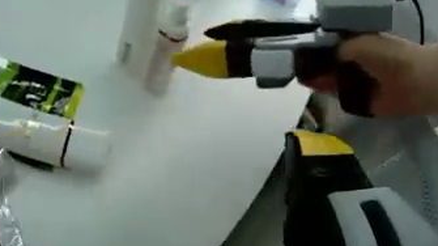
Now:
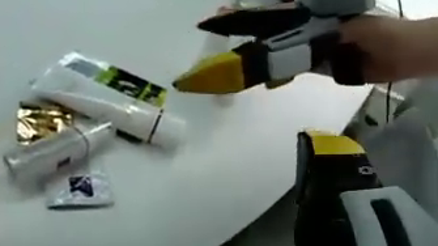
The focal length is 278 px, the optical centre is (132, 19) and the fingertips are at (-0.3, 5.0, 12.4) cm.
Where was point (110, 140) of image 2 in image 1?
[11, 172]
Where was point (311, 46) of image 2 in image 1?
[296, 53]
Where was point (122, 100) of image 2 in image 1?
[19, 114]
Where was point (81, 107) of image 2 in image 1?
out of view
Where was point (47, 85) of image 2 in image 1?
out of view
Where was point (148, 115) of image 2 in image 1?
[55, 131]
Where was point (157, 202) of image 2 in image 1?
out of view
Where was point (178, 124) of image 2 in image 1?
[96, 140]
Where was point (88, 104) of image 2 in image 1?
out of view
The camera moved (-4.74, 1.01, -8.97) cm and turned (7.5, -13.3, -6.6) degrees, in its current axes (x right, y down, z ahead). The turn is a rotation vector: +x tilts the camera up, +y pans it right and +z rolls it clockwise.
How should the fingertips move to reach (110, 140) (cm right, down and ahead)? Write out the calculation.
In image 1: (11, 172)
Lens distortion: too large to triangulate
Estimated depth ≈ 28.8 cm
Right of the camera ≈ -2.5 cm
Down from the camera ≈ 13.5 cm
Offset = (right, down, depth) - fingertips = (-2.5, 13.5, 28.8) - (-0.3, 5.0, 12.4) = (-2.2, 8.5, 16.4) cm
Would the fingertips close on that exact spot? no
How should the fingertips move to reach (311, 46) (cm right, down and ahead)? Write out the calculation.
In image 1: (296, 53)
Lens distortion: too large to triangulate
Estimated depth ≈ 16.6 cm
Right of the camera ≈ 12.7 cm
Down from the camera ≈ 1.9 cm
Offset = (right, down, depth) - fingertips = (12.7, 1.9, 16.6) - (-0.3, 5.0, 12.4) = (13.0, -3.1, 4.2) cm
Would the fingertips close on that exact spot? no
